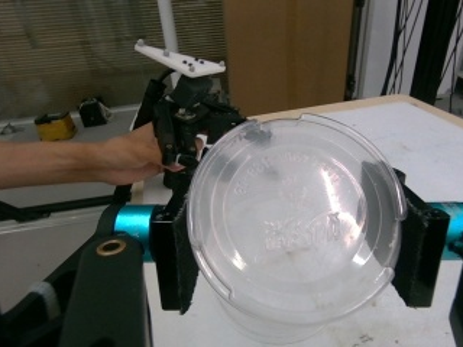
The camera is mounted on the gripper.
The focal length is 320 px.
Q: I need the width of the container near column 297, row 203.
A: 5.5 cm
